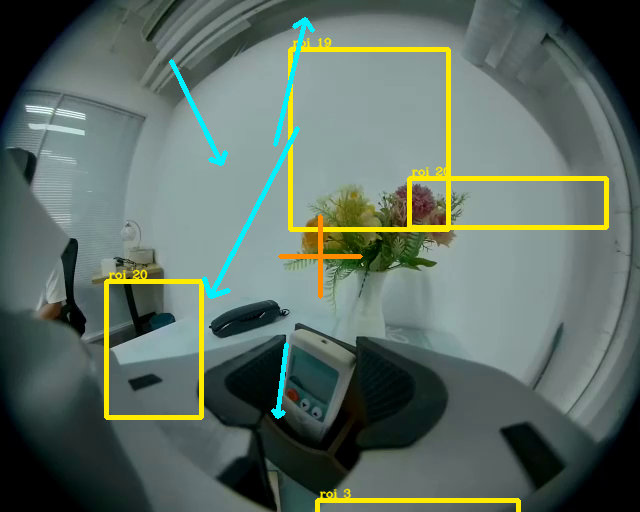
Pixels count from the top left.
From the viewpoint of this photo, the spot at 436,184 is 34 cm away.
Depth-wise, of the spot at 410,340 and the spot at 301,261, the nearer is the spot at 301,261.
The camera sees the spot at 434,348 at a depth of 32 cm.
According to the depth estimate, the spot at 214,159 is 61 cm from the camera.
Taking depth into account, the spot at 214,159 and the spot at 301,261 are 85 cm apart.
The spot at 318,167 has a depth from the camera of 45 cm.
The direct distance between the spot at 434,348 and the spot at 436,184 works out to 46 cm.
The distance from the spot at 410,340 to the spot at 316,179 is 56 cm.
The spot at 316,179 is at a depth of 45 cm.
